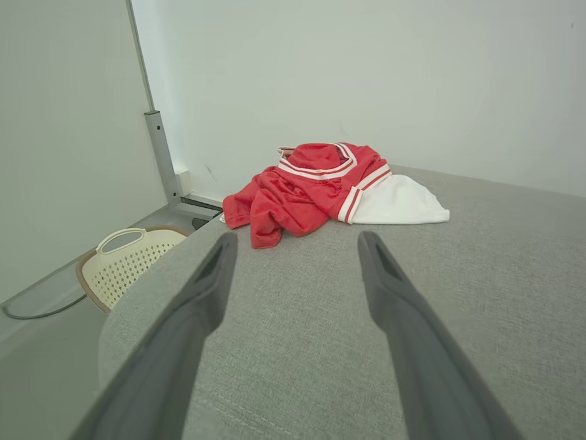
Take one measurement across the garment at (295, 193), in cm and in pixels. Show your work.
True size: about 25.2 cm
Edge pixels: (223, 205), (406, 177)
Apparent size = sqrt((406 - 223)^2 + (205 - 177)^2) = 185 px
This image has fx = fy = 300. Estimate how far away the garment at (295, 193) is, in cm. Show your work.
Depth = focal length * true size / apparent size = 300 * 25.2 / 185 = 40.9 cm
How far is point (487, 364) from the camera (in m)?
0.21
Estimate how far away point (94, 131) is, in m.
0.72
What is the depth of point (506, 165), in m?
0.61
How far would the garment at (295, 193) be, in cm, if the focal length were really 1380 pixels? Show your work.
Depth = focal length * true size / apparent size = 1380 * 25.2 / 185 = 188.0 cm
